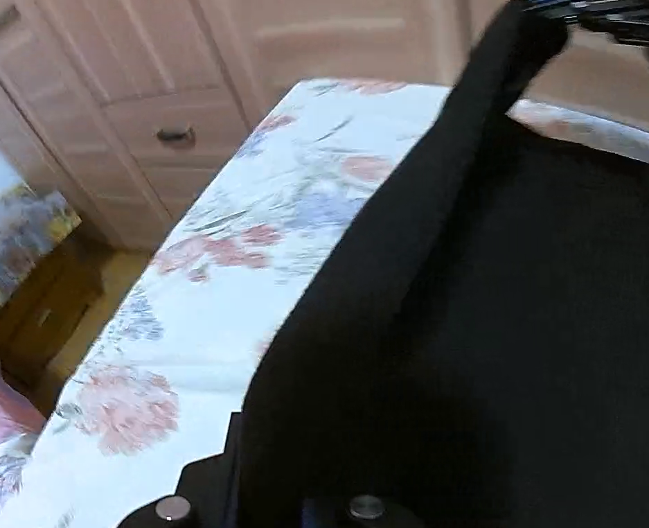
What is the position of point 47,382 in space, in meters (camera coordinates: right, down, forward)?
(-0.973, 0.395, 1.230)

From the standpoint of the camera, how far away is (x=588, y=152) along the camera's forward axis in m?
0.34

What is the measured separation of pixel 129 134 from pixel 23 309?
734 millimetres

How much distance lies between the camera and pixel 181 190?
1.04 meters

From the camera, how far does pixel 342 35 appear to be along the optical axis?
1.824 feet

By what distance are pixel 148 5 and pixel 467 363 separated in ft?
2.43

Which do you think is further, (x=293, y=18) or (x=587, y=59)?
(x=293, y=18)

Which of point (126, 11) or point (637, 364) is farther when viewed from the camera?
point (126, 11)

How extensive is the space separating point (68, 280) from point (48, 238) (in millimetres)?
211

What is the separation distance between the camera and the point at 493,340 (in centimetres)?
24.3

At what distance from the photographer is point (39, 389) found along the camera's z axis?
3.999ft

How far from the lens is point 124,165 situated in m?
1.05

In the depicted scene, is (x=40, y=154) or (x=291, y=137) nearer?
(x=291, y=137)

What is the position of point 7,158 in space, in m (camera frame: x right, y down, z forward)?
(-1.194, -0.461, 1.284)

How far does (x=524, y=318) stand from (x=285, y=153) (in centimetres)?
35.2

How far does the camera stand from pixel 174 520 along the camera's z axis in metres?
0.07

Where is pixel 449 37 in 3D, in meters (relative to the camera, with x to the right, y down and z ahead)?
(0.172, -0.304, 0.493)

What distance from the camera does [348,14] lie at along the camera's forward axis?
1.723 ft

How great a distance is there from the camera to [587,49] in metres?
0.41

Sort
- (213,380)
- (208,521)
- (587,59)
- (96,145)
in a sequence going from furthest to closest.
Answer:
1. (96,145)
2. (587,59)
3. (213,380)
4. (208,521)

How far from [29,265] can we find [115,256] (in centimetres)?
45.2

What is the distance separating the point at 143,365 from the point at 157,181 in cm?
80.7

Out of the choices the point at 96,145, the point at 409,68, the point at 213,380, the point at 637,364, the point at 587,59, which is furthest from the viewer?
the point at 96,145
